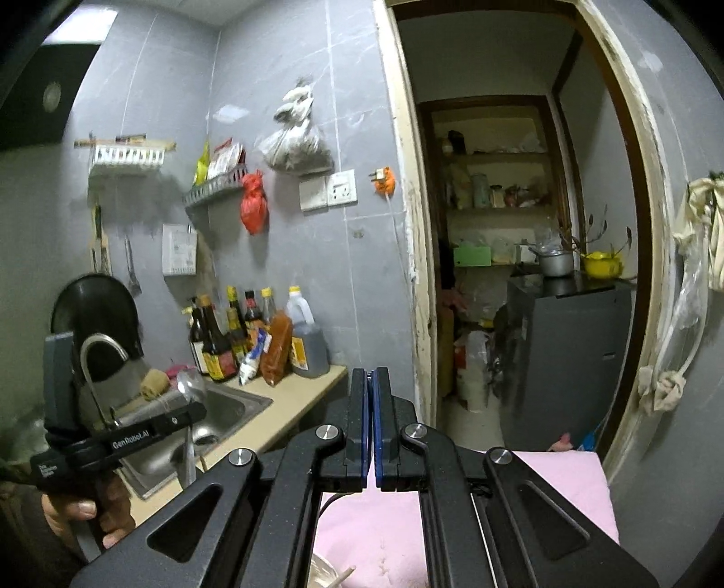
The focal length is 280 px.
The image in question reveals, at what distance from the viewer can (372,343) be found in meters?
0.76

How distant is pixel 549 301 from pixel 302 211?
0.89 metres

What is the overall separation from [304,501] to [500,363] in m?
1.76

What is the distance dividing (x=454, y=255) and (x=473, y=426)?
107.5 cm

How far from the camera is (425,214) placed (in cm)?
65.4

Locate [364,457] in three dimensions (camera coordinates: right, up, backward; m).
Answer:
(0.000, -0.042, -0.069)

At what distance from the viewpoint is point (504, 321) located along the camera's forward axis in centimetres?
145.3

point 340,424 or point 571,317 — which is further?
point 571,317

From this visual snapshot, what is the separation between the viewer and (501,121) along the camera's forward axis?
4.870 ft

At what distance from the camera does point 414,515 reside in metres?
0.30

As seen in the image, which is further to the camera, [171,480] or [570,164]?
[570,164]

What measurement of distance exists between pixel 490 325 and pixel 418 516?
1590mm

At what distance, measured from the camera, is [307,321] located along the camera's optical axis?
73.4 cm

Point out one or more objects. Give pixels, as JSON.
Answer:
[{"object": "pink cloth", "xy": [561, 488]}]

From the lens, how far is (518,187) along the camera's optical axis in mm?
1568

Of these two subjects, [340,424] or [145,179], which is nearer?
[340,424]

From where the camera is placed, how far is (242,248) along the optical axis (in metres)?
0.87

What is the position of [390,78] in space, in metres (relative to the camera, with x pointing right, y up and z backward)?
(0.070, 0.609, -0.558)
